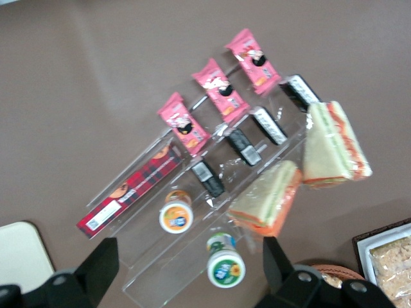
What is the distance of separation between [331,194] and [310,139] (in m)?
0.270

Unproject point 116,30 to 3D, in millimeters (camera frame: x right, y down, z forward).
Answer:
(-199, -269, 533)

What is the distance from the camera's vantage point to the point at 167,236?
54.6 centimetres

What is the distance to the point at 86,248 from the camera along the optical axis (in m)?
0.596

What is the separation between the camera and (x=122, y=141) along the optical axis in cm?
56.5

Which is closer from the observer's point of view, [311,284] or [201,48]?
[311,284]

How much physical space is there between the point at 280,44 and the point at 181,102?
0.267 meters

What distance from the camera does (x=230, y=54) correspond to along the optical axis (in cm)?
55.1

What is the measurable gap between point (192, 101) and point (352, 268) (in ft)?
1.938

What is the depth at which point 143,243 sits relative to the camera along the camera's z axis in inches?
23.04

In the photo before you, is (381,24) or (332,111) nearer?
(332,111)

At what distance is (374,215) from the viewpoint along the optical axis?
2.039 feet

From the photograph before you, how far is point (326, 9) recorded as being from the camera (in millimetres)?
549

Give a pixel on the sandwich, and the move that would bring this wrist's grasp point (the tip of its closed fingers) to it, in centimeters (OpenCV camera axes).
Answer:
(267,196), offset (9.7, 0.9, 21.7)

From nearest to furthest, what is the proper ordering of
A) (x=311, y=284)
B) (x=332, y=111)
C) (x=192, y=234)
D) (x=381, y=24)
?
(x=311, y=284)
(x=332, y=111)
(x=192, y=234)
(x=381, y=24)

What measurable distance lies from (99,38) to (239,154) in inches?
15.63

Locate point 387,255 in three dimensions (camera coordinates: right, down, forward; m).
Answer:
(0.431, 0.242, 0.589)

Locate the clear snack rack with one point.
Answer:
[146,241]

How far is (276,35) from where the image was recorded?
0.551 m
